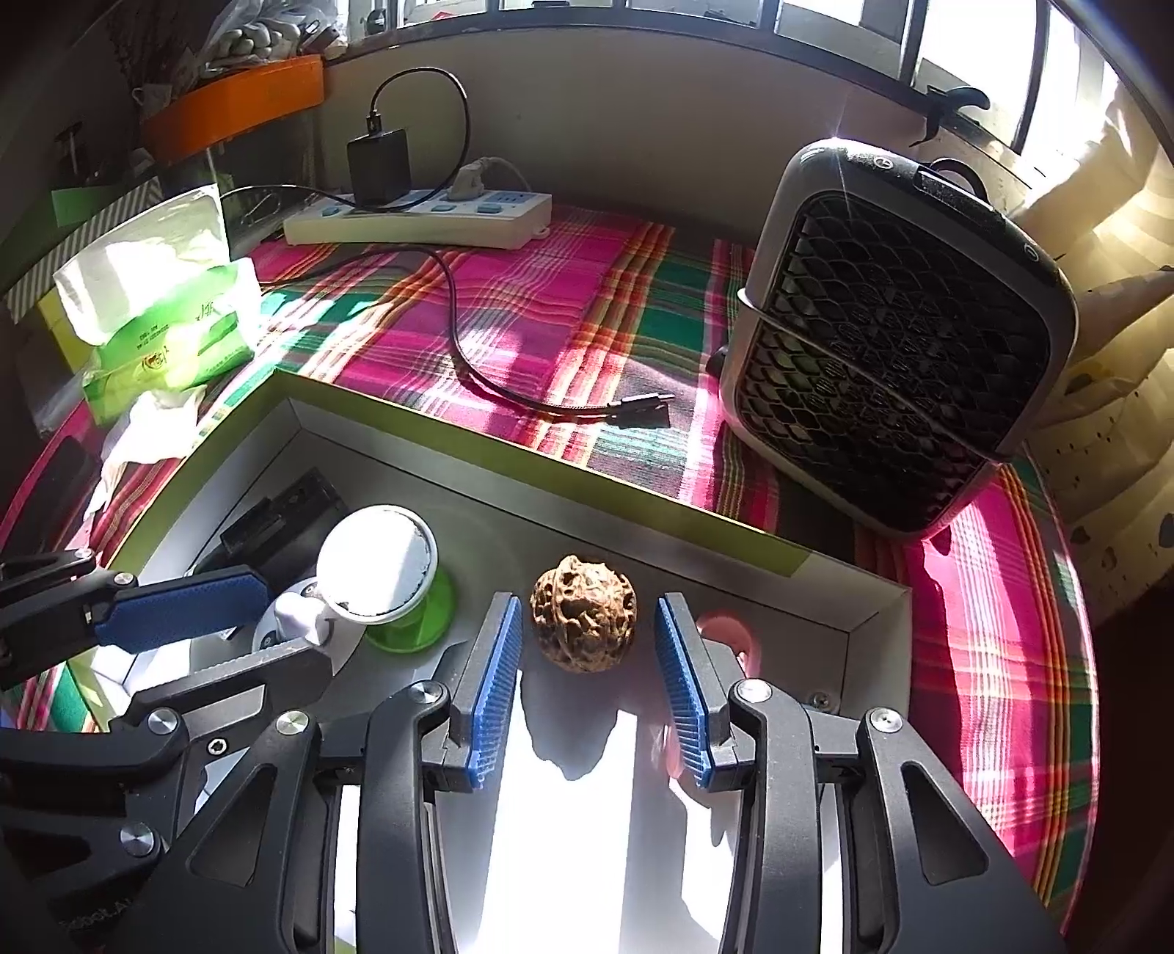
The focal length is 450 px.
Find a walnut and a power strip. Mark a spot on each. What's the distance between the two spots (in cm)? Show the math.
Walnut: pixel (580, 604), depth ≈ 10.5 cm
Power strip: pixel (499, 220), depth ≈ 27.3 cm
Gap in the image plane ≈ 22.6 cm
Depth gap = 27.3 − 10.5 = 16.8 cm
Total distance = √(gap in the image plane² + depth gap²) = √(22.6² + 16.8²) = 28.2 cm
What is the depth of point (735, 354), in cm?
15.5
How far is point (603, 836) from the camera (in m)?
0.10
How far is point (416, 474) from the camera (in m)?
0.16
